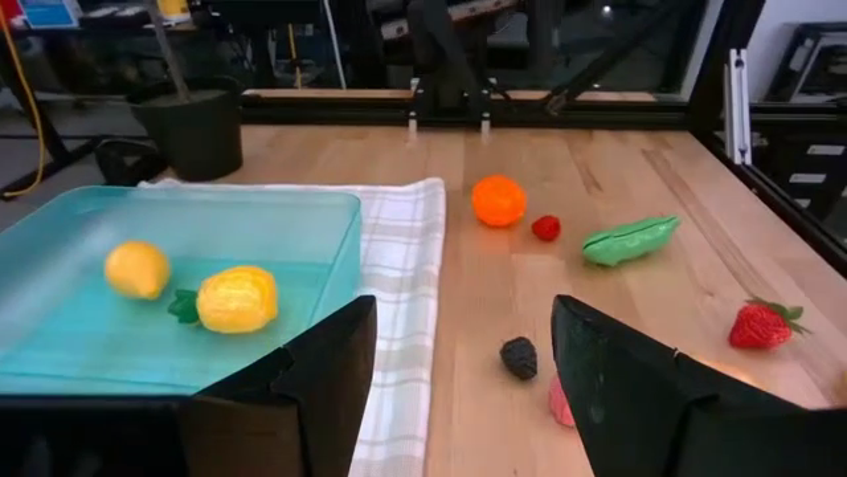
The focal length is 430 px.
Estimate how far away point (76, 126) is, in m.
2.866
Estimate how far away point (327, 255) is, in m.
0.374
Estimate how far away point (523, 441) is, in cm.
24.8
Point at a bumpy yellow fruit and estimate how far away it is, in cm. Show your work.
Position in the image: (136, 269)
Endpoints: (133, 297), (141, 241)
Size in pixels = sqrt((141 - 133)**2 + (297 - 241)**2) = 57 px
Actual size ~ 4.4 cm
Depth = focal length * actual size / size in pixels = 430 * 4.4 / 57 = 33.2 cm
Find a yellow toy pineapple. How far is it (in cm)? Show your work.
Position in the image: (233, 302)
Endpoints: (222, 272), (222, 333)
Size in pixels = 333 - 272 = 61 px
Actual size ~ 4.1 cm
Depth = focal length * actual size / size in pixels = 430 * 4.1 / 61 = 28.9 cm
